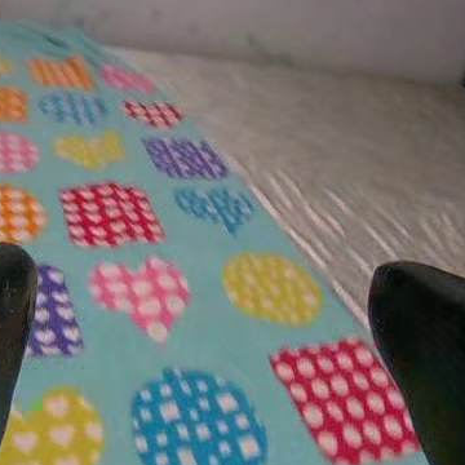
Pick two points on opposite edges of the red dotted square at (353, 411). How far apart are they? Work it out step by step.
Physical size ≈ 13.8 cm
Opposite edges: (316, 346), (382, 460)
Apparent size = sqrt((382 - 316)^2 + (460 - 346)^2) = 132 px
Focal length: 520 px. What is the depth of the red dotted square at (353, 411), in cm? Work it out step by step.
Distance from the camera = focal length * physical size / apparent size = 520 * 13.8 / 132 = 54.4 cm
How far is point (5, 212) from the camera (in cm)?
67.8
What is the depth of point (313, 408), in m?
0.527
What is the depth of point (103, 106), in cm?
100.6
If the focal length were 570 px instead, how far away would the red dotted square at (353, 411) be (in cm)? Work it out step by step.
Distance from the camera = focal length * physical size / apparent size = 570 * 13.8 / 132 = 59.6 cm
